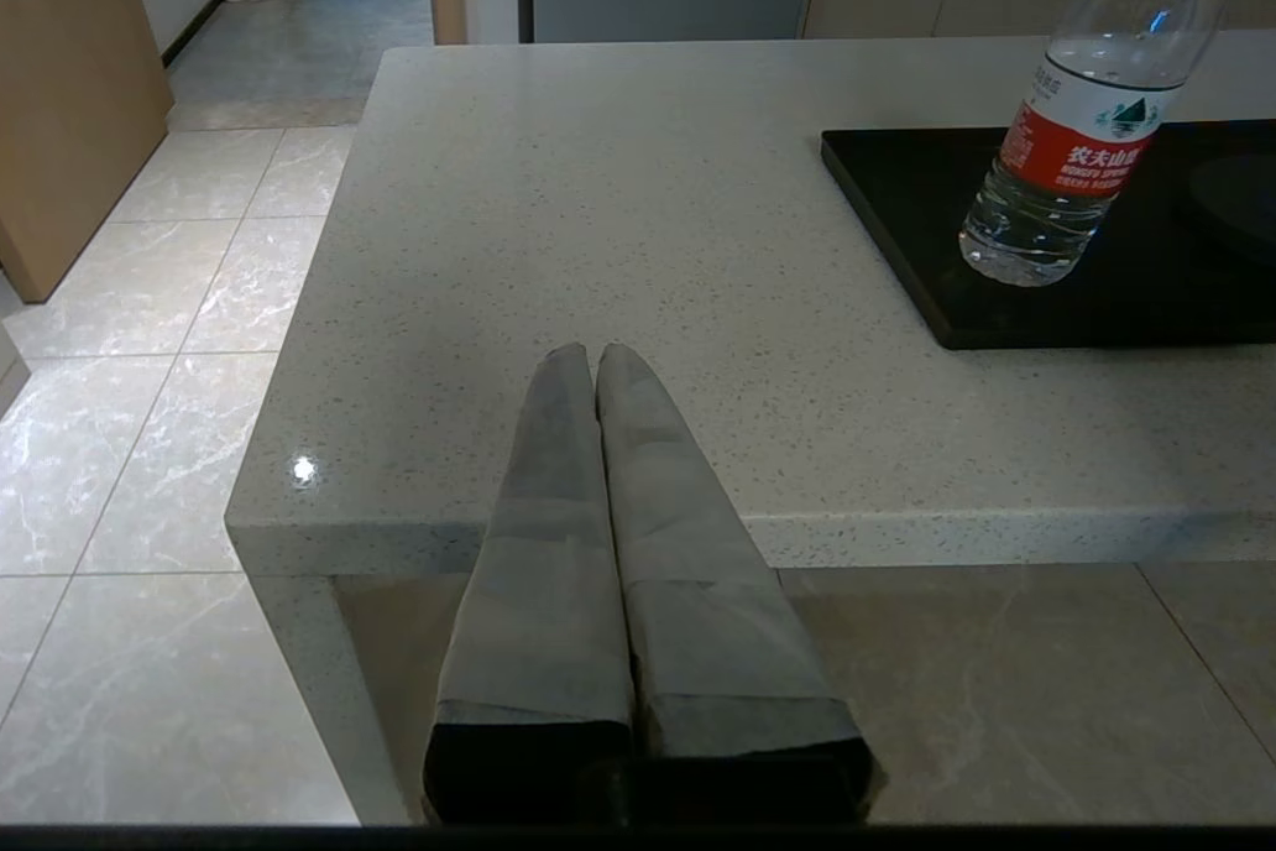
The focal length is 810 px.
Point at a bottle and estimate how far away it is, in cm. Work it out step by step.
Position in the image: (1135, 32)
Edge pixels: (1034, 76), (1147, 139)
Size in the image = sqrt((1147 - 1034)**2 + (139 - 76)**2) = 129 px
True size ~ 6.5 cm
Depth = focal length * true size / size in the image = 810 * 6.5 / 129 = 40.8 cm
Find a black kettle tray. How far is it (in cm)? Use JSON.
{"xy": [1162, 290], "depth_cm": 47.9}
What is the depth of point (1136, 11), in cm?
38.8
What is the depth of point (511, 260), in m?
0.532
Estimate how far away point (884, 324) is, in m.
0.471
